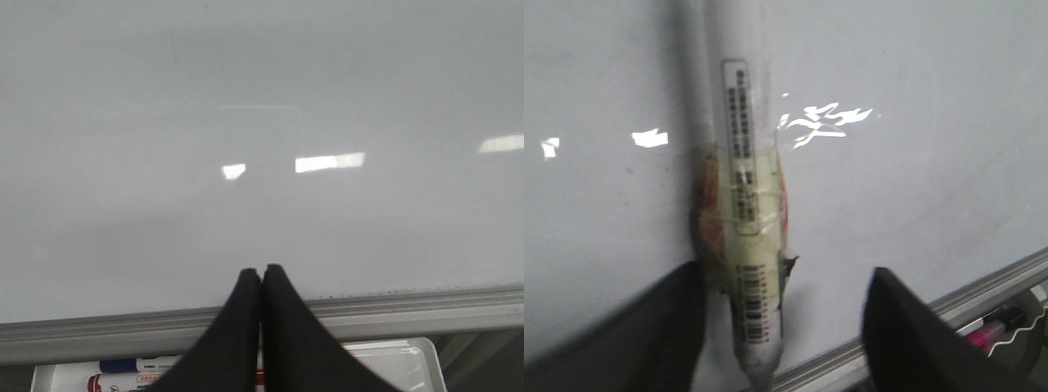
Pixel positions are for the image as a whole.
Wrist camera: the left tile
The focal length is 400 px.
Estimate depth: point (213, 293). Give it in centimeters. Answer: 18.8
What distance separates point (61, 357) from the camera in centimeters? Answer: 19.1
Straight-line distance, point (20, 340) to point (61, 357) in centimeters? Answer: 2.0
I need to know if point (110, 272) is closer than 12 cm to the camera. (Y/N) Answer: N.
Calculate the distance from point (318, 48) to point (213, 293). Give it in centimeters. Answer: 12.9
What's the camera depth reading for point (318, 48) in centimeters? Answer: 19.6
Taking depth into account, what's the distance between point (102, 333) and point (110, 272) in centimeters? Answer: 3.0
